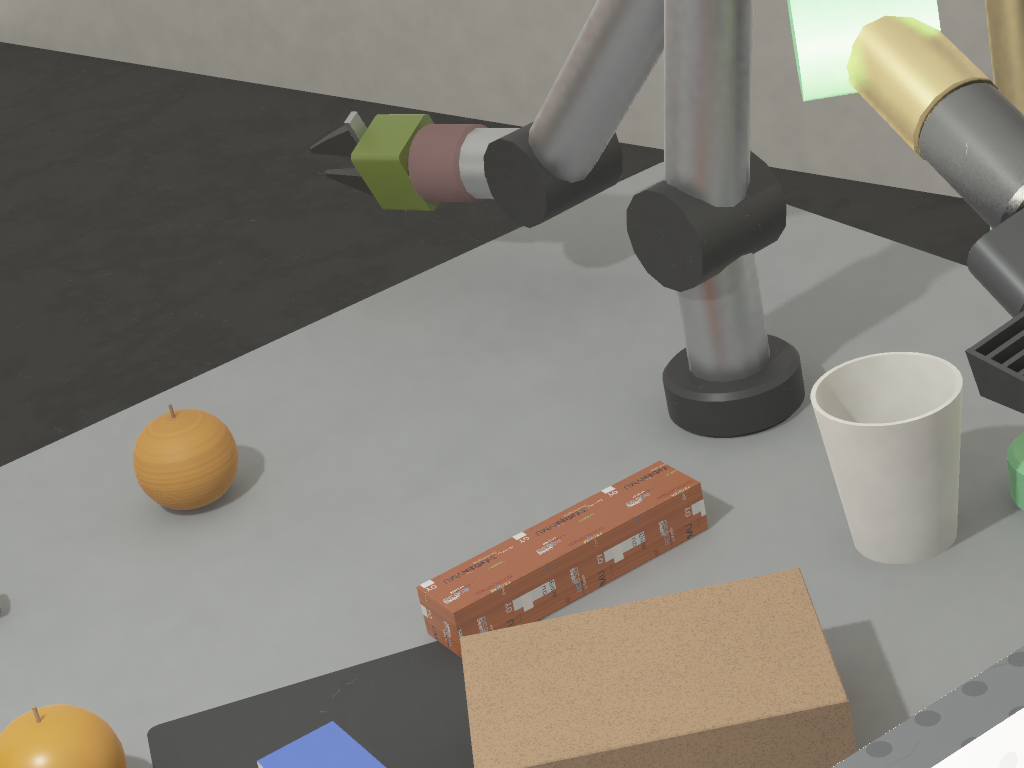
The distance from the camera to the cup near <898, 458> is one hundred thirty-five centimetres.
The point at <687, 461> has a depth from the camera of one hundred fifty-six centimetres.
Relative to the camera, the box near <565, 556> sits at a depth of one hundred forty-one centimetres.
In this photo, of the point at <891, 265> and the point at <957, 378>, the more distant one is the point at <891, 265>.
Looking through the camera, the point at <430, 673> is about one hundred thirty-nine centimetres away.
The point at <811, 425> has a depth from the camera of one hundred fifty-seven centimetres.
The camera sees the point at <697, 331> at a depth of one hundred fifty-six centimetres.
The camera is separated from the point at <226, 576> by one hundred fifty-four centimetres.
